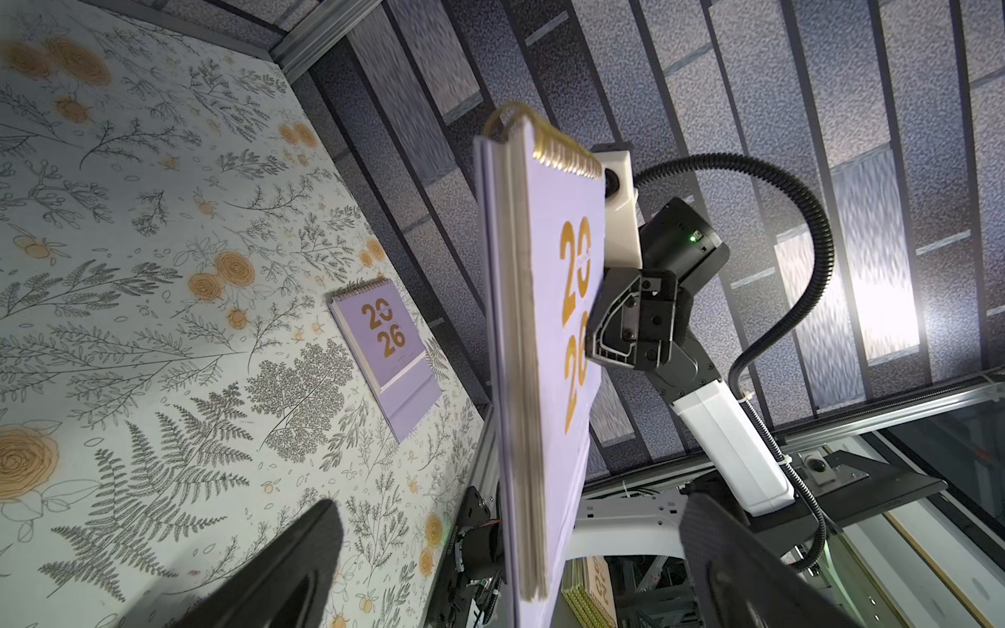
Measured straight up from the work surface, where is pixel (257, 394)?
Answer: ~0.0 centimeters.
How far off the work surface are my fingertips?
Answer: ~31.2 centimeters.
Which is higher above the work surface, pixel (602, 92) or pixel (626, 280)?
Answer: Pixel (602, 92).
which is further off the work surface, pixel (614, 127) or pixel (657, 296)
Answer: Pixel (614, 127).
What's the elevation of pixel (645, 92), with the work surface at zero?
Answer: ~50.6 centimeters.
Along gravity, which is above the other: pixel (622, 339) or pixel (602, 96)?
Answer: Pixel (602, 96).
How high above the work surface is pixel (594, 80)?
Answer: ~44.2 centimeters.
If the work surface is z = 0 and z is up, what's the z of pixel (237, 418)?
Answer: ~0.0 centimeters.
